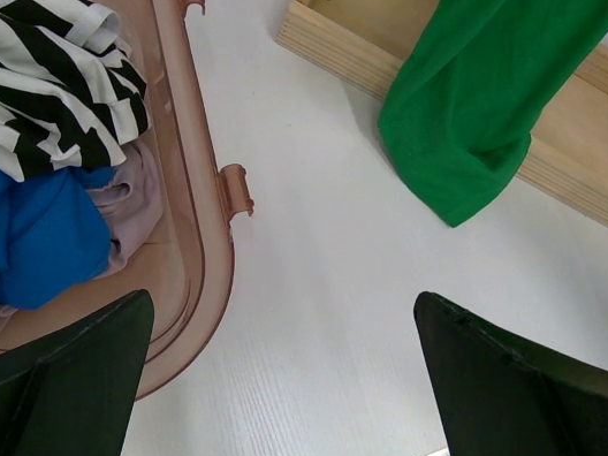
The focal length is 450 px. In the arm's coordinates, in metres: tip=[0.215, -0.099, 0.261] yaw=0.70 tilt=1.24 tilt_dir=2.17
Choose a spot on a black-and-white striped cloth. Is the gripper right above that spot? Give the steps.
Black-and-white striped cloth: pixel (31, 82)
Going straight down, the gripper lands at: (203, 365)
Gap right in the image ≈ -0.126 m
Gap up in the image ≈ 0.140 m
Image right, in the arm's axes = (cos(yaw), sin(yaw)) = (cos(0.70), sin(0.70)) = (0.765, 0.644)
Image up, in the arm's axes = (-sin(yaw), cos(yaw)) = (-0.644, 0.765)
Move = gap right × image right + gap up × image up = -0.126 × (0.765, 0.644) + 0.140 × (-0.644, 0.765) = (-0.187, 0.026) m
Goal = tip + move = (0.215, -0.099) + (-0.187, 0.026) = (0.028, -0.073) m
Distance to move = √((-0.187)² + 0.026²) = 0.189 m
Lined up (within 0.02 m)? 0.189 ≥ 0.02, so no
